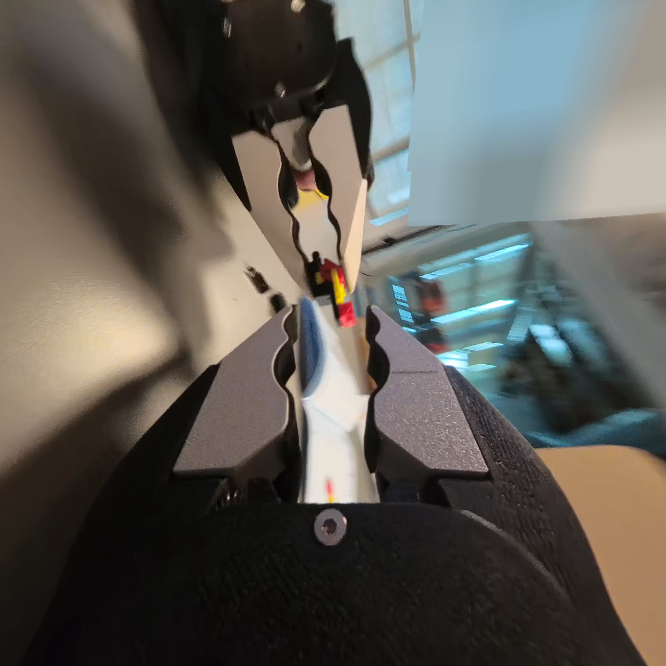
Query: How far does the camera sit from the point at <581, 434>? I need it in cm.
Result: 407.3
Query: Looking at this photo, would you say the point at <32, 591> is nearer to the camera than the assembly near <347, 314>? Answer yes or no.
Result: yes
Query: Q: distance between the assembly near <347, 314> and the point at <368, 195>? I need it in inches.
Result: 140.6
